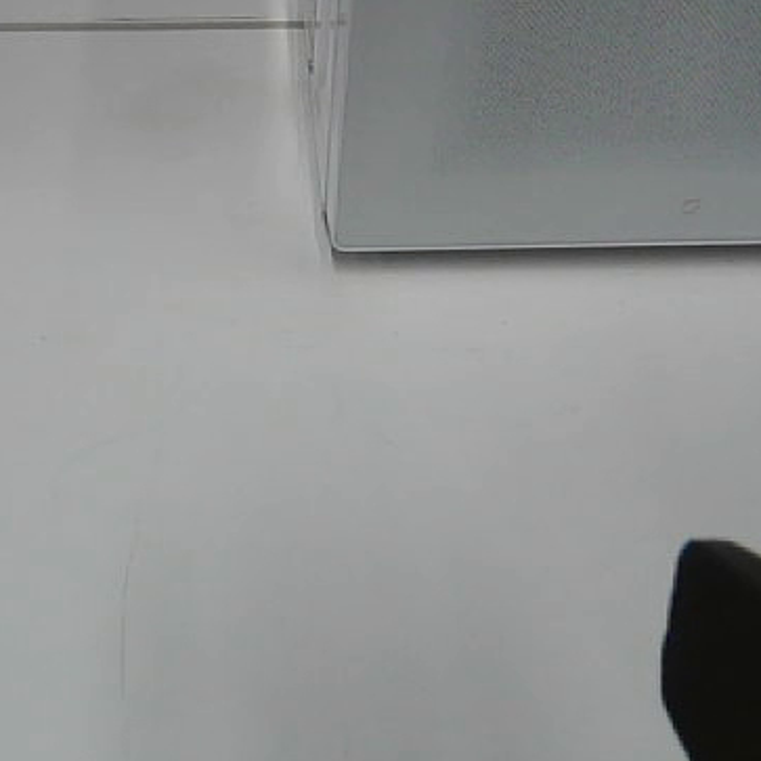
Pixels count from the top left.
I need to move sideways to line up with the microwave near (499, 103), and the move is 0.11 meters to the right.
The up/down move of the end effector in its own frame that lines it up with the microwave is 0.04 meters up.
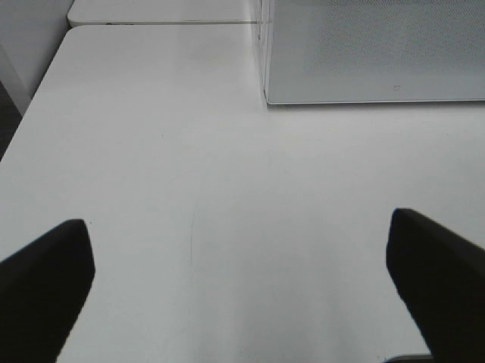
I need to move sideways to line up with the microwave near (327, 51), and the move is 0.11 meters to the right.
The up/down move of the end effector in its own frame that lines it up with the microwave is 0.04 meters up.
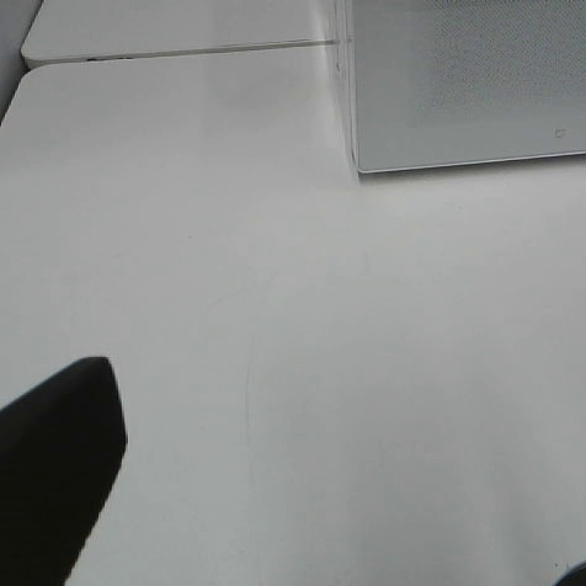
I need to move sideways to line up with the microwave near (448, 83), and the move is 0.07 meters to the right.
The up/down move of the end effector in its own frame that lines it up with the microwave is 0.04 meters up.
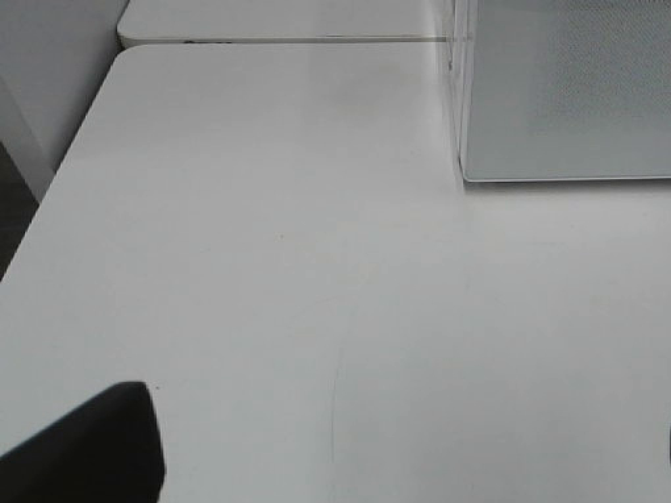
I need to move sideways to line up with the microwave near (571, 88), and the move is 0.12 meters to the right.
The up/down move of the end effector in its own frame that lines it up with the microwave is 0.04 meters up.
